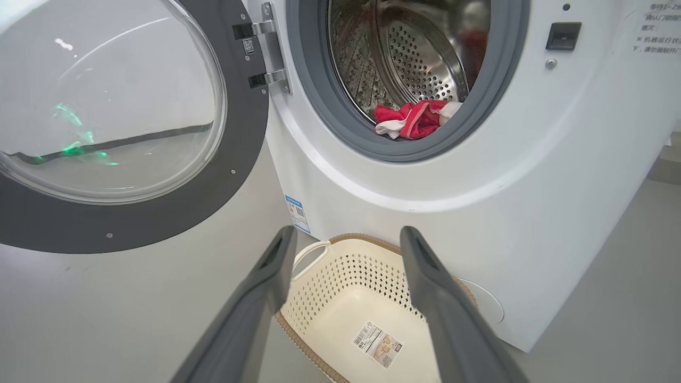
Q: depth check: the washing machine door at (x=159, y=223) beyond the spot at pixel (x=268, y=211)? Return JSON.
A: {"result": false}
Q: Seen from the camera, which is farther off, the spot at pixel (x=430, y=92) or the spot at pixel (x=209, y=151)? Return JSON.
A: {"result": "spot at pixel (x=430, y=92)"}
Q: Need depth of the spot at pixel (x=600, y=72) from the camera. [cm] Round it. Return JSON.
A: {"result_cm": 19}
Q: Is the spot at pixel (x=431, y=131) farther from the camera than the spot at pixel (x=218, y=230), or is it the other way around? Return JSON.
A: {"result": "spot at pixel (x=218, y=230)"}
Q: Could you tell me how far apart the spot at pixel (x=218, y=230) and the washing machine door at (x=159, y=223) really are? [cm] Round it. Return JSON.
A: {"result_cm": 37}
Q: Find the distance between the spot at pixel (x=524, y=173) and the camera. [cm] Round it. Return JSON.
A: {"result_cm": 27}
